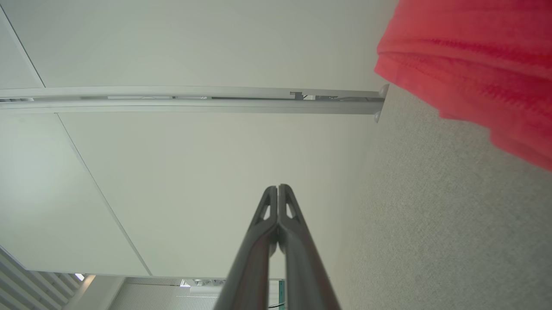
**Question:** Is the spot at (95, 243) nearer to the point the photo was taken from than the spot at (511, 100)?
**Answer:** no

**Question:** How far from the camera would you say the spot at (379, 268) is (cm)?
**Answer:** 32.2

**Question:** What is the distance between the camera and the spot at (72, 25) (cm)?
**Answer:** 54.6

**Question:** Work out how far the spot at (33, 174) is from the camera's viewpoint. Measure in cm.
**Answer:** 84.3

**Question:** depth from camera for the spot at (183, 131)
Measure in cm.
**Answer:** 71.7

